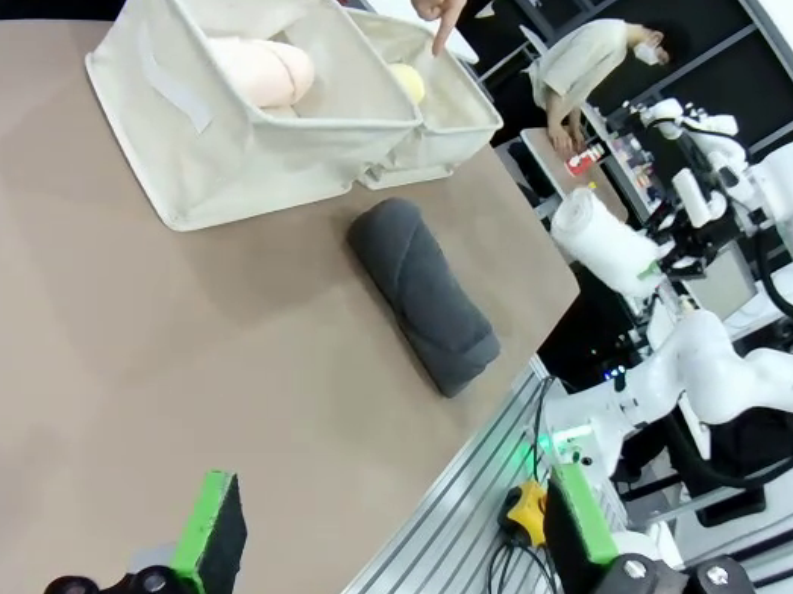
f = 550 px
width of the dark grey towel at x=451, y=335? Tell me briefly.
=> 2.8 inches wide.
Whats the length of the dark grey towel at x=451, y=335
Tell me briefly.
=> Looks like 8.2 inches.
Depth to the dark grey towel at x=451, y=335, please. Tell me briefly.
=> It's about 22.2 inches away.
